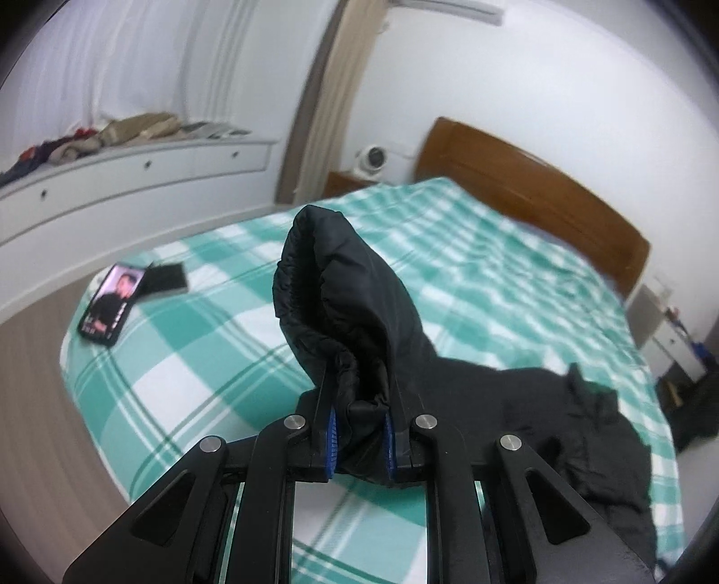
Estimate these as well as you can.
I need the actual distance from the bed seen at x=202, y=360 to the spot at x=517, y=317, not the on-screen one. In cm, please. Number only.
73
closer to camera: the spot at x=320, y=228 or the bed seen at x=202, y=360?
spot at x=320, y=228
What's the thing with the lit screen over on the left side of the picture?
It's a phone showing a person on its screen.
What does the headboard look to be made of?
Brown wood
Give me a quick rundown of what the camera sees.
It's a bedroom with a bed covered in a green and white checked sheet, and a wooden headboard against the wall. The gripper is holding part of a black garment that is spread over the bed. A lit phone lies near the bed's edge, and some clothes are piled on the ledge by the window.
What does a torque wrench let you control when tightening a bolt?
The torque applied to it
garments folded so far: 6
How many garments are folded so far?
6 garments have been folded so far.
how far between the spot at x=320, y=228 and the spot at x=330, y=459
In cm, please. Number only.
8
